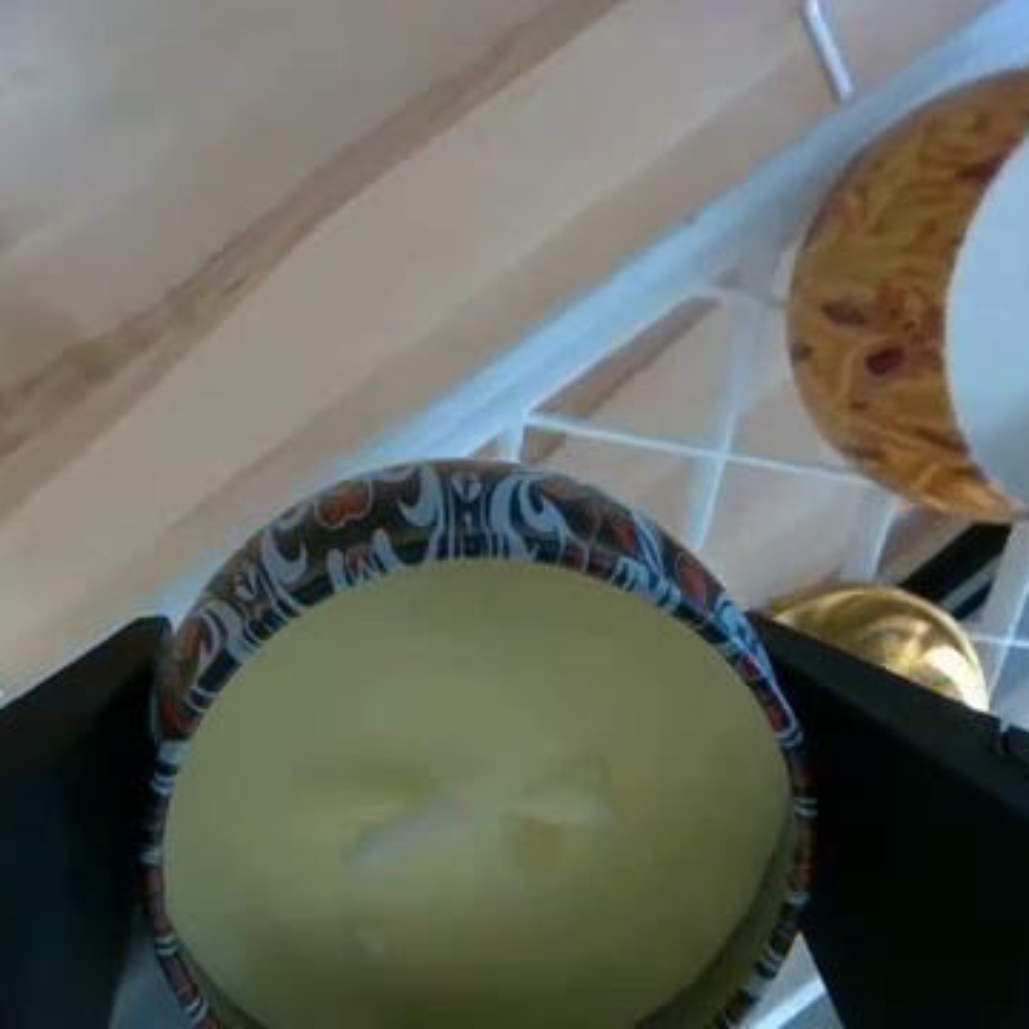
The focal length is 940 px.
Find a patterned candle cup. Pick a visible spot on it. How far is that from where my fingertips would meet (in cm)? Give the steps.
Where the fingertips would meet: pixel (469, 673), depth ≈ 10.9 cm
Patterned candle cup: pixel (470, 758), depth ≈ 8.5 cm
Ahead = object depth − fingertip depth = 8.5 − 10.9 = -2.4 cm
Right of the fingertips ≈ -0.2 cm
Down from the fingertips ≈ 0.4 cm
Total distance = √(ahead² + right² + down²) = √((-2.4)² + (-0.2)² + 0.4²) = 2.4 cm
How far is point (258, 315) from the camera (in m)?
0.269
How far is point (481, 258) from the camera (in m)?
0.281
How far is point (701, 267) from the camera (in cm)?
13.6
